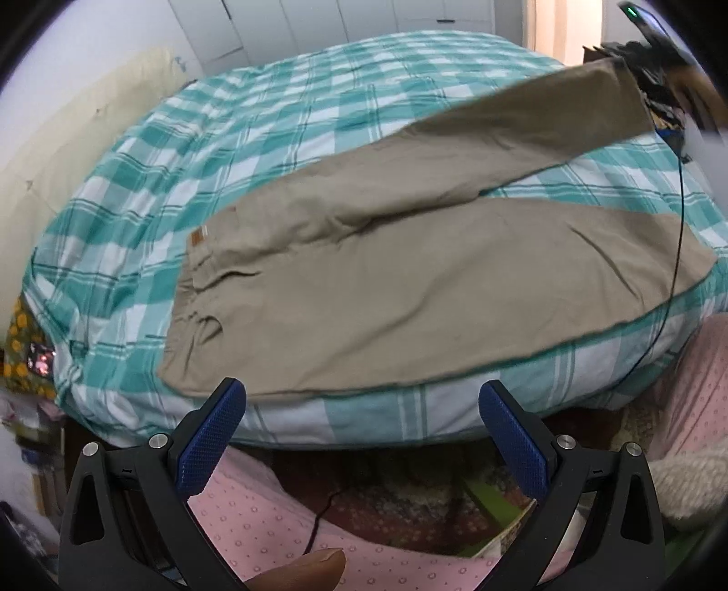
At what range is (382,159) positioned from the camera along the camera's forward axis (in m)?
0.437

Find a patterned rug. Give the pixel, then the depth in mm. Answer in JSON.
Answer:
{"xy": [409, 500], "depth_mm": 562}

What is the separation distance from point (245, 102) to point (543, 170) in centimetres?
97.2

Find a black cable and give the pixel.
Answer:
[682,194]

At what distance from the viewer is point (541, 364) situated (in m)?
0.232

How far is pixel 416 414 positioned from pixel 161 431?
387 mm

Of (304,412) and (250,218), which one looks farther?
(250,218)

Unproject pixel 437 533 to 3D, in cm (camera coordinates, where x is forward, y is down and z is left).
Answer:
(50.1, 58.5, -19.7)

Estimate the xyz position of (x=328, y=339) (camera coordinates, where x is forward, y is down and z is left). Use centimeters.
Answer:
(28.3, 4.0, 3.2)

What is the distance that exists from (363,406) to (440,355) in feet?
0.288

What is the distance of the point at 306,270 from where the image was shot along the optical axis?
1.141ft

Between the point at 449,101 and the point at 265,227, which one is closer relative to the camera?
the point at 265,227

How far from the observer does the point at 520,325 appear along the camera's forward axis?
0.243m

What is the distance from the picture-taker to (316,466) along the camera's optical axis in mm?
645

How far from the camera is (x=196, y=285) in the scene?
363 mm

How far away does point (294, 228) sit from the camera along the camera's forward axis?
373 millimetres

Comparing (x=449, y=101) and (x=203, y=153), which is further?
(x=203, y=153)

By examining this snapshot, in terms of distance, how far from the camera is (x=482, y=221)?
0.331m

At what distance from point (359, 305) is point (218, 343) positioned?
0.559ft
